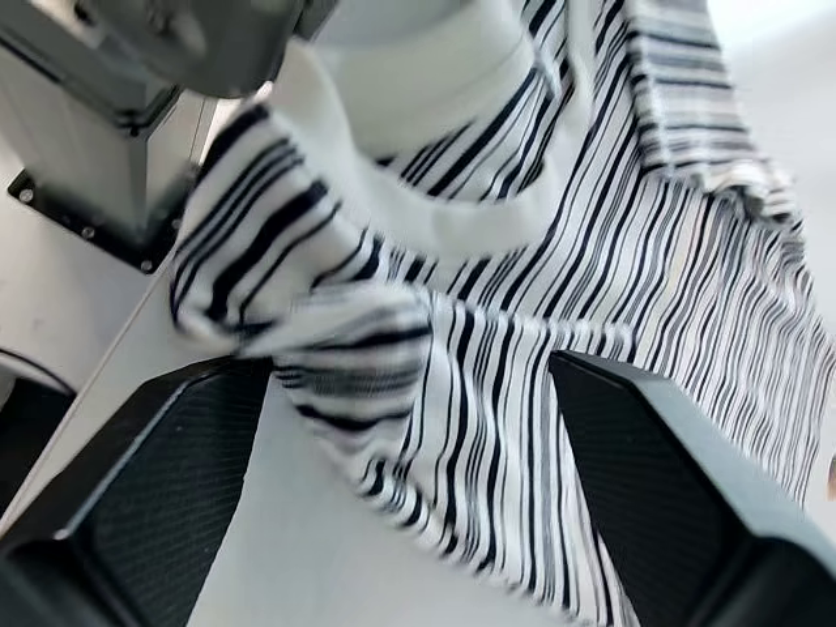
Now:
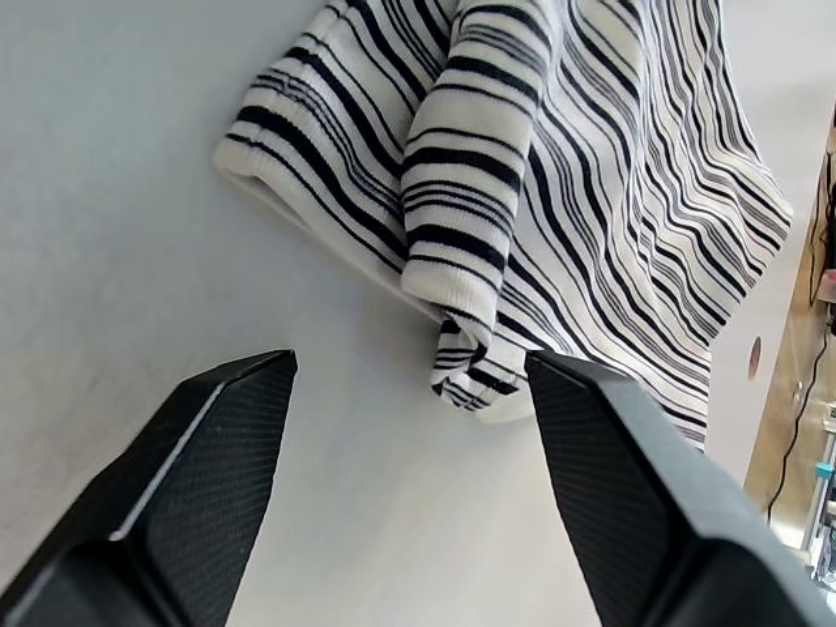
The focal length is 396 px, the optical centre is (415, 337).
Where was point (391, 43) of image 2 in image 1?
moved
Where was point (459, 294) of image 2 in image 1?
moved
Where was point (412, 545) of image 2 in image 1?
out of view
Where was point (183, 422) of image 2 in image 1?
on the gripper
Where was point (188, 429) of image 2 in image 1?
on the gripper
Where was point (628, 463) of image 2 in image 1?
on the gripper
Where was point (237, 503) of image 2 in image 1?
on the gripper
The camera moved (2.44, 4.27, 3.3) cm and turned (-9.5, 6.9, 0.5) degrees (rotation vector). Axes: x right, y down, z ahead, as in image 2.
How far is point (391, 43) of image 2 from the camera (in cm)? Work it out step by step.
Same point in image 1: it moved, so can't triangulate
Depth ≈ 10.0 cm
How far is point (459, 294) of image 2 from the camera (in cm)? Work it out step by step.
Same point in image 1: it moved, so can't triangulate
Depth ≈ 9.8 cm
